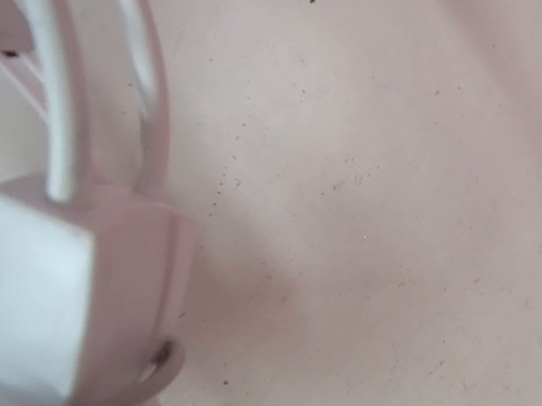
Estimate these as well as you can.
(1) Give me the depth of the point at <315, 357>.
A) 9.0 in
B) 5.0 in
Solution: A
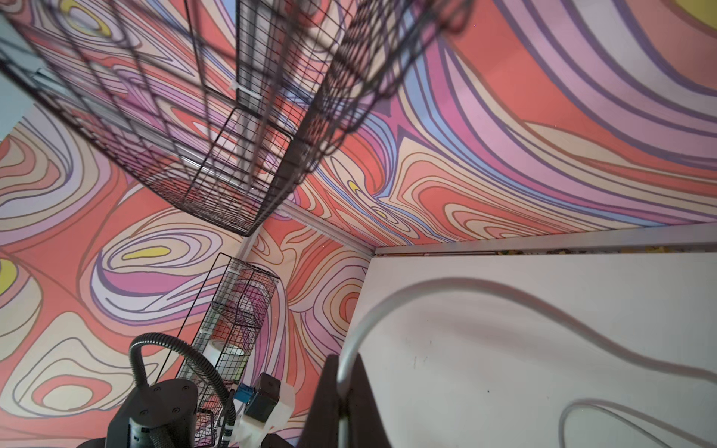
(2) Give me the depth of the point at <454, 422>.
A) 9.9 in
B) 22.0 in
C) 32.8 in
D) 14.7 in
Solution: D
